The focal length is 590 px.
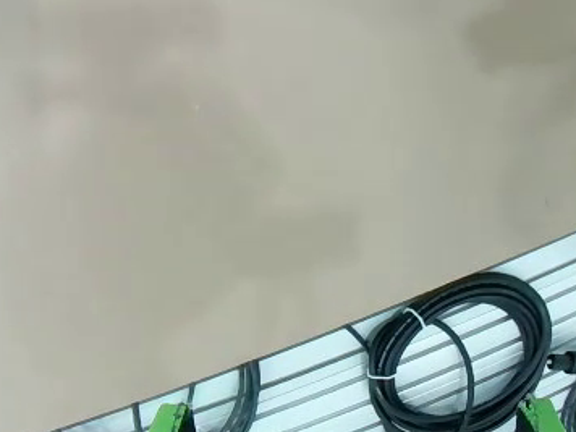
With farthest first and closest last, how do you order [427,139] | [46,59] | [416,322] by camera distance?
[416,322], [427,139], [46,59]

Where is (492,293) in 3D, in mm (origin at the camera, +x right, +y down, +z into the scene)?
(178, 67, 484)

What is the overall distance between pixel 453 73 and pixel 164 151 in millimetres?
146

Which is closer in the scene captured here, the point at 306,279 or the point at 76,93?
the point at 76,93

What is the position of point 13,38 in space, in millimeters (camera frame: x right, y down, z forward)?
(-130, -85, 247)

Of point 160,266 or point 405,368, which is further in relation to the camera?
point 405,368

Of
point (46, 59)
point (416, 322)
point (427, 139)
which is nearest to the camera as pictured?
point (46, 59)

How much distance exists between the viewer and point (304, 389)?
1.656 ft

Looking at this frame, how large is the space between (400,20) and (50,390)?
27.7 cm

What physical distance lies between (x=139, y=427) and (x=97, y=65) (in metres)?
0.35

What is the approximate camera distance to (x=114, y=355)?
31.0 cm

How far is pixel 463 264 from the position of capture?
0.32 meters

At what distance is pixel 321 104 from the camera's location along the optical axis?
276 mm

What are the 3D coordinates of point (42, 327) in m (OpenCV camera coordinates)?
(-0.136, 0.059, 0.299)

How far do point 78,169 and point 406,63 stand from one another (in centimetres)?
16.7

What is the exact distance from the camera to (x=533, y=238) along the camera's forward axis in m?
0.31

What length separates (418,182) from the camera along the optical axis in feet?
0.97

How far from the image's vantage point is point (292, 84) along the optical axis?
0.27m

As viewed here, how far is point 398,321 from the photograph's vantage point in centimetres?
47.7

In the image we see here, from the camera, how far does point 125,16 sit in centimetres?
25.1

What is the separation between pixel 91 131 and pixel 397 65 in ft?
0.49

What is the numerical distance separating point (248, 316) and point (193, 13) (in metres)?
0.16

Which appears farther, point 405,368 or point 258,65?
point 405,368
